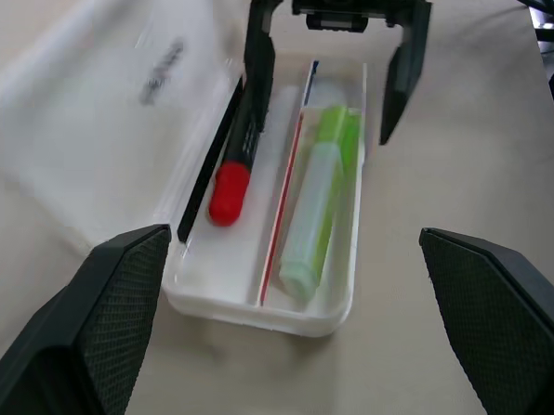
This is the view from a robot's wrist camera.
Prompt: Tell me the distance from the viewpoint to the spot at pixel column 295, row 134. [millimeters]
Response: The spot at pixel column 295, row 134 has a depth from the camera of 217 millimeters.

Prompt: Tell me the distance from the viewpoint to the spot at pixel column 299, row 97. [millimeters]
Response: The spot at pixel column 299, row 97 has a depth from the camera of 241 millimeters.

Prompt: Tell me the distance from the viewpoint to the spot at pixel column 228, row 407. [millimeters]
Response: The spot at pixel column 228, row 407 has a depth from the camera of 148 millimeters.

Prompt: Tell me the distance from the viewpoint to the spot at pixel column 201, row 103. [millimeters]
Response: The spot at pixel column 201, row 103 has a depth from the camera of 219 millimeters.

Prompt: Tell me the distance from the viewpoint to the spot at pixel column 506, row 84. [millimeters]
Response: The spot at pixel column 506, row 84 has a depth from the camera of 248 millimeters.

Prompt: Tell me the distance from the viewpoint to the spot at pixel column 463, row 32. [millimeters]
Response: The spot at pixel column 463, row 32 has a depth from the camera of 283 millimeters.

